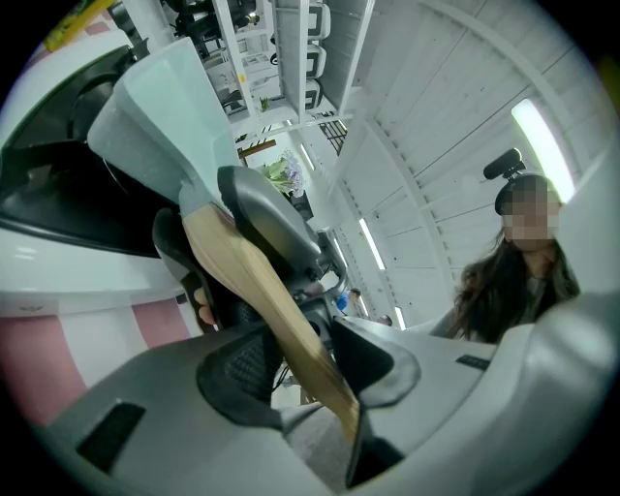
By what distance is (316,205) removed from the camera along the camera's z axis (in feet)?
14.27

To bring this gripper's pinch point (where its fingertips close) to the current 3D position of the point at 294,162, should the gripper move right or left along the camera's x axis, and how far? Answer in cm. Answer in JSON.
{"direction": "left", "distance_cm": 5.5}

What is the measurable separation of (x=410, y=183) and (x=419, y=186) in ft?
0.51

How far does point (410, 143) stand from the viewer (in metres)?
1.54

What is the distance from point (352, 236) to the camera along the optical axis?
4269 millimetres

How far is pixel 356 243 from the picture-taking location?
4280mm

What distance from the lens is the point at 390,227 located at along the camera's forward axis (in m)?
2.80

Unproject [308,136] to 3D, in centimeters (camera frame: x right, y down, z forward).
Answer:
(-4.3, -371.0, 413.3)

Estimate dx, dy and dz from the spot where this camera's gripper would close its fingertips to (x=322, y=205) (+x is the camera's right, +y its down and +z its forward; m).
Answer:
(0.364, -1.350, 4.227)

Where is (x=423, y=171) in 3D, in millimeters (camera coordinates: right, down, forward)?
(1558, -1049, 1570)

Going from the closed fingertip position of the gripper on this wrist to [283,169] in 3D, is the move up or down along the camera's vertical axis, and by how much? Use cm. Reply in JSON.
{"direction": "up", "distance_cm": 28.3}

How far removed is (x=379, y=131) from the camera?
1.84 m

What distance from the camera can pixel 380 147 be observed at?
1.92m

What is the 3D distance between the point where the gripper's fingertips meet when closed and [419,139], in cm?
239.7

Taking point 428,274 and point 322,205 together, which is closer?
point 428,274

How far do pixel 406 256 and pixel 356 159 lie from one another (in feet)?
7.70

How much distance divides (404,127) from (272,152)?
3.91 m

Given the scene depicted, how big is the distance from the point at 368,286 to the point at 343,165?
11.631 feet

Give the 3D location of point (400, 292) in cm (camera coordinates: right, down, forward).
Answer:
(229.5, 110.9, 328.4)

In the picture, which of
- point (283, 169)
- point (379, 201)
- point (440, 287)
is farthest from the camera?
point (379, 201)

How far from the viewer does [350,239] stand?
14.201 ft

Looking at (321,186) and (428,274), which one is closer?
(428,274)

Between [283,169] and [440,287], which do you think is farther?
[440,287]

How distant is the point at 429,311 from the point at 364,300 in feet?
6.74

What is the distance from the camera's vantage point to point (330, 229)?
4317mm

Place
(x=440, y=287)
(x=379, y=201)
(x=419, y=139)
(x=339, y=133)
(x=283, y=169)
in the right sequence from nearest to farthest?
(x=283, y=169) → (x=419, y=139) → (x=440, y=287) → (x=379, y=201) → (x=339, y=133)

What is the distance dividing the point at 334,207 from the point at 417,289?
3.08 meters
